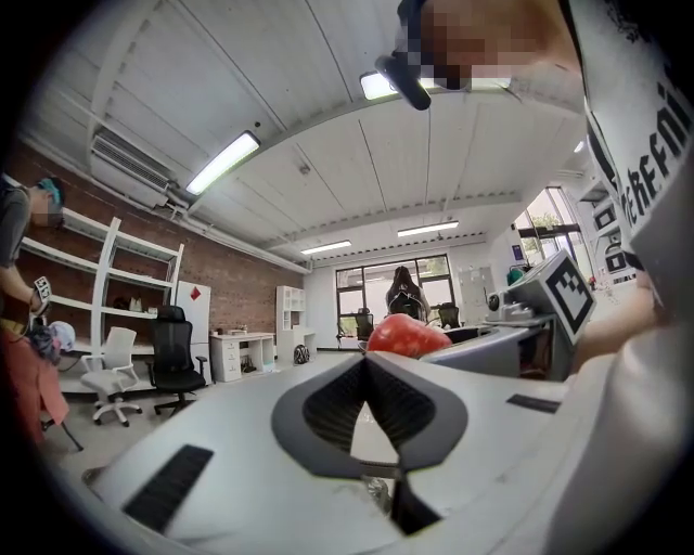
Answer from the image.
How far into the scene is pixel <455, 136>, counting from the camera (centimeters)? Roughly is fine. I'd say 126 cm.
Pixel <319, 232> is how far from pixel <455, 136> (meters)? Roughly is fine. Straight line: 2.56 m.
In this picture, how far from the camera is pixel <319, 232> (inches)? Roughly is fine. That's 118 in.
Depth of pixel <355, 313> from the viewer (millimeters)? Roughly 4061 mm.
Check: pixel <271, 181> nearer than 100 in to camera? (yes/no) Yes
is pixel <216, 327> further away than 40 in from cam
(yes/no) Yes
